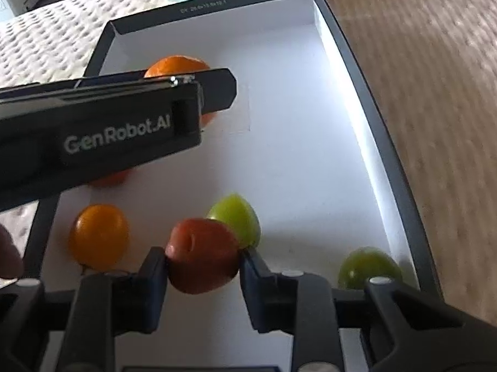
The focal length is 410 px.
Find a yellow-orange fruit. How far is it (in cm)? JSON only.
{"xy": [99, 234], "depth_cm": 19.2}
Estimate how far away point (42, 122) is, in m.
0.081
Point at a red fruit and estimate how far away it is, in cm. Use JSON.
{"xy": [202, 263], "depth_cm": 12.8}
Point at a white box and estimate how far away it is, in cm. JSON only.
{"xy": [370, 105], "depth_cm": 18.9}
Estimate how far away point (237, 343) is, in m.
0.167
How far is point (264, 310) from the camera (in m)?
0.095
